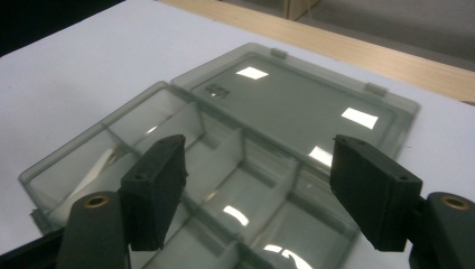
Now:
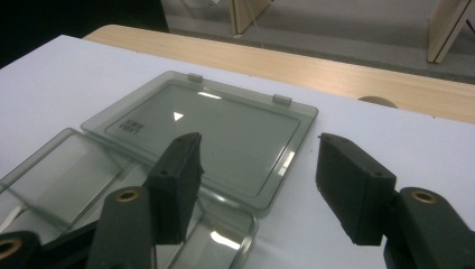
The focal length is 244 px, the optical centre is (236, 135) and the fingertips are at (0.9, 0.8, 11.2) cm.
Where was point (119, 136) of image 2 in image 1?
[206, 98]
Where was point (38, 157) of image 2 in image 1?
[135, 103]
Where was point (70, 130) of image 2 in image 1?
[162, 83]
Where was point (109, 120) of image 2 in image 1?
[195, 81]
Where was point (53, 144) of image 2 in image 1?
[148, 93]
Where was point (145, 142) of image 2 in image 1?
[232, 109]
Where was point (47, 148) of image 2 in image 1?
[143, 96]
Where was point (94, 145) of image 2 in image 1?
[185, 102]
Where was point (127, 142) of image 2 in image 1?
[214, 105]
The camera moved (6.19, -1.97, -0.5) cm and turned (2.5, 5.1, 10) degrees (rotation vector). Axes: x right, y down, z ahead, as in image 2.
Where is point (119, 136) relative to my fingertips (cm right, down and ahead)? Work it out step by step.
Match in image 1: (206, 98)
Lens distortion: small
Corrected for the turn = (206, 98) rotated by (-2.5, -5.1, -10) degrees = (179, 116)
Parallax in x = 179 - 119 = 60 px
Pixels from centre = 179 - 236 = -57 px
Depth = (focal length * move right - pixels from centre * move ahead) / parallax = (244 * 6.19 - (-57) * (-0.5)) / 60 = (1510.36 - 28.5) / 60 = 1481.86 / 60 = 24.7 cm
Right of the camera ~ -12.0 cm
Down from the camera ~ 0.1 cm
From the fingertips = (right, down, depth) - fingertips = (-12.0, 0.1, 24.7) - (0.9, 0.8, 11.2) = (-12.9, -0.7, 13.5) cm
Between the fingers? no
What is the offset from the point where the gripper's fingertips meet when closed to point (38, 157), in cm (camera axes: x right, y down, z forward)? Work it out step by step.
Match in image 1: (135, 103)
Lens distortion: small
Corrected for the turn = (135, 103) rotated by (-2.5, -5.1, -10) degrees = (106, 133)
Parallax in x = 106 - 38 = 68 px
Pixels from centre = 106 - 236 = -130 px
Depth = (focal length * move right - pixels from centre * move ahead) / parallax = (244 * 6.19 - (-130) * (-0.5)) / 68 = (1510.36 - 65) / 68 = 1445.36 / 68 = 21.3 cm
Right of the camera ~ -17.5 cm
Down from the camera ~ 2.0 cm
From the fingertips = (right, down, depth) - fingertips = (-17.5, 2.0, 21.3) - (0.9, 0.8, 11.2) = (-18.4, 1.2, 10.1) cm
Between the fingers? no
